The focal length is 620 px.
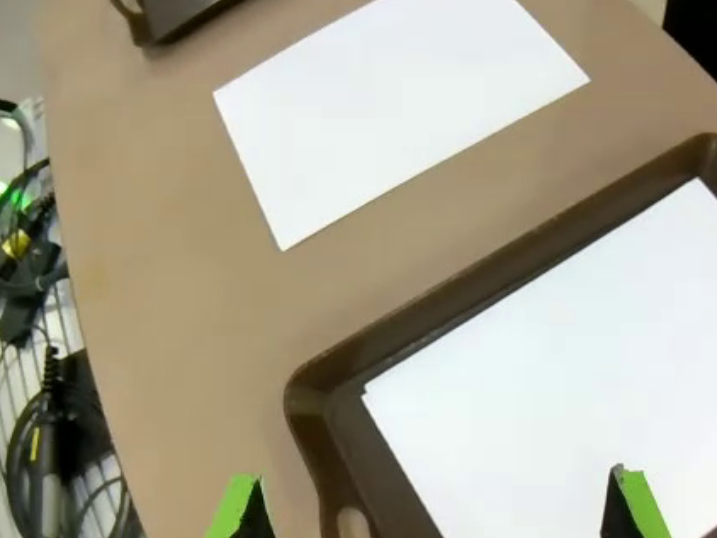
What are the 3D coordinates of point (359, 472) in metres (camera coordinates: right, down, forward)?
(-0.001, 0.141, 0.411)

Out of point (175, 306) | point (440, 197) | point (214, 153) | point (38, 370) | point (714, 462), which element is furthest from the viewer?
point (38, 370)

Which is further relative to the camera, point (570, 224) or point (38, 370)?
point (38, 370)

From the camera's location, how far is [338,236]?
0.493 m

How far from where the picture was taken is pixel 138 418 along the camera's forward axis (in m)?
0.489

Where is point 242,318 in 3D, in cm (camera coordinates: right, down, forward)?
(-9.5, 3.9, 49.2)

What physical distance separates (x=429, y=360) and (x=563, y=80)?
265mm

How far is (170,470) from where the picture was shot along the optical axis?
46.2 centimetres

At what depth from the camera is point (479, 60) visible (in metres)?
0.520

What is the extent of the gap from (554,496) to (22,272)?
0.739 m

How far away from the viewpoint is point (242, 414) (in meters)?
0.461

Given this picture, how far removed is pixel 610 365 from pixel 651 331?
38 millimetres

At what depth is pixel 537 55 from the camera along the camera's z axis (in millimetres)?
504

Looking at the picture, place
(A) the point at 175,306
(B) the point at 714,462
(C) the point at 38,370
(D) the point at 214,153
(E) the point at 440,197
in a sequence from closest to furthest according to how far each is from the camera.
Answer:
(B) the point at 714,462 → (E) the point at 440,197 → (A) the point at 175,306 → (D) the point at 214,153 → (C) the point at 38,370

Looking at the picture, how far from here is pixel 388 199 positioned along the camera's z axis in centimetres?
49.2

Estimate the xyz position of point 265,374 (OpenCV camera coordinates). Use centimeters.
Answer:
(-7.2, 8.1, 46.7)

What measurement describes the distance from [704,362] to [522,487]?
15.1 cm

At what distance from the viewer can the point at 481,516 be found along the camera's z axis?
1.227ft

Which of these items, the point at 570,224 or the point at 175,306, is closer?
the point at 570,224

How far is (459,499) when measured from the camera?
38.3cm

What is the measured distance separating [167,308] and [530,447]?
0.324m

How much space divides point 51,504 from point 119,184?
36.2 cm
